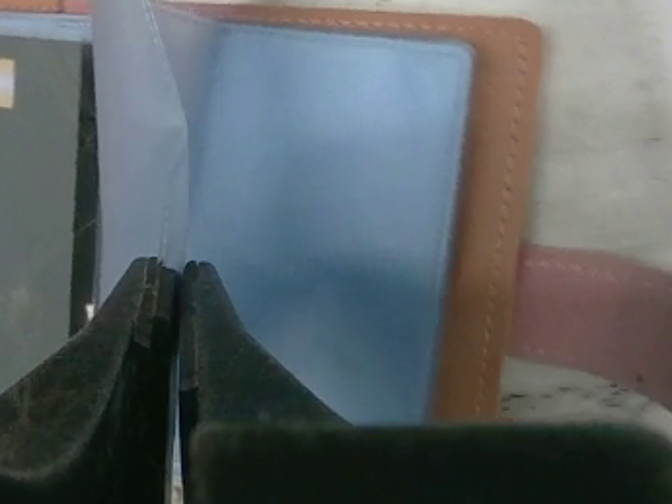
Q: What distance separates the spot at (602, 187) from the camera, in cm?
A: Measured from the camera, the spot at (602, 187) is 15.7 centimeters away.
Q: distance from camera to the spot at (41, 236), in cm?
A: The depth of the spot at (41, 236) is 18.3 centimeters.
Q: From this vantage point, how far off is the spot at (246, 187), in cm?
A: Relative to the camera, the spot at (246, 187) sits at a depth of 16.9 centimeters.
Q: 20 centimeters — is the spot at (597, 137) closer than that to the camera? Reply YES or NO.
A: YES
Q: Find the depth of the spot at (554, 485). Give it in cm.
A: The estimated depth of the spot at (554, 485) from the camera is 3.4 centimeters.
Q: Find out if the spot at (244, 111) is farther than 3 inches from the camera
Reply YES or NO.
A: YES
